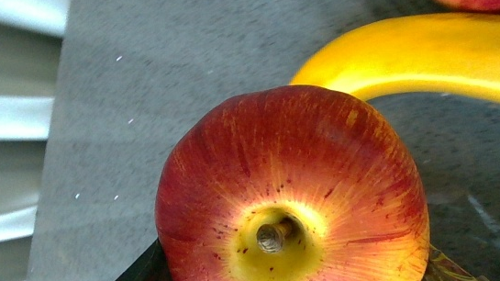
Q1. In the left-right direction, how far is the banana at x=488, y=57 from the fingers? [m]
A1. Maybe 0.095 metres to the right.

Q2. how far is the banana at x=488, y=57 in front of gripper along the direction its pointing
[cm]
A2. 8.5 centimetres or so.

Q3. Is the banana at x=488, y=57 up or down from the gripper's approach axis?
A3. Shift up.

